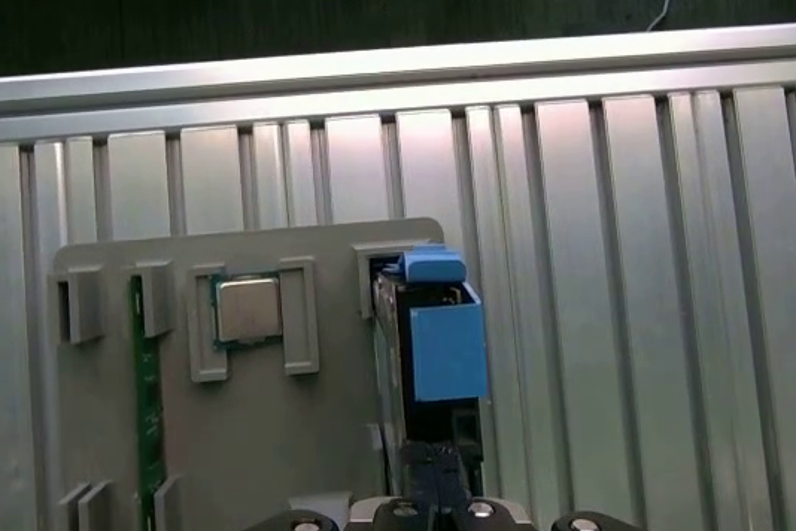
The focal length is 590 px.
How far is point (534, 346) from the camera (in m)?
0.321
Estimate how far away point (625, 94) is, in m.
0.337
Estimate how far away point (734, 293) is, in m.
0.330
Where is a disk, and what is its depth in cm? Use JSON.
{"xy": [428, 346], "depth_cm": 16.1}
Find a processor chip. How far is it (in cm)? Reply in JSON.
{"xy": [248, 309], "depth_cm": 29.7}
